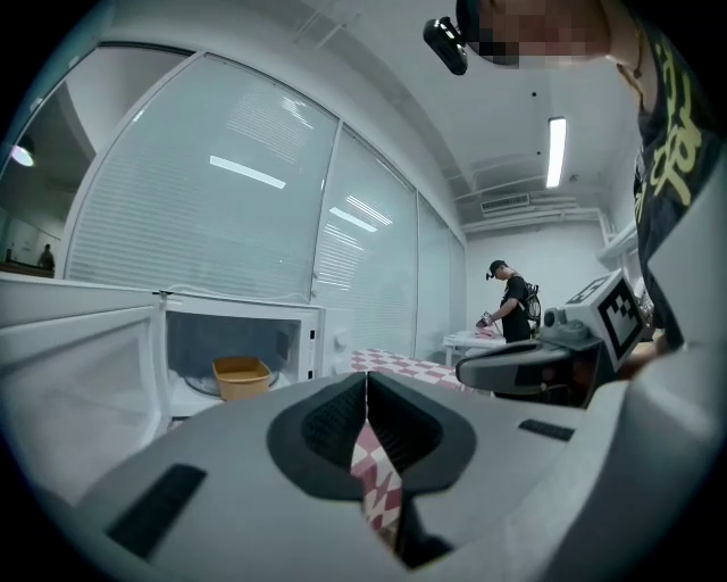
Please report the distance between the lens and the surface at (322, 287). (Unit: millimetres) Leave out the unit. 848
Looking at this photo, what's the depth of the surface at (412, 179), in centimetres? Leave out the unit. 168.9
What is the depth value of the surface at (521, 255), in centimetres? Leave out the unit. 263.1
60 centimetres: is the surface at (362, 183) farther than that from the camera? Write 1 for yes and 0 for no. 1
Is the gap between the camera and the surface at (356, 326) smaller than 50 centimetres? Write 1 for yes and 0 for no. 0
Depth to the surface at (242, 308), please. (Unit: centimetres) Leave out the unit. 28.9
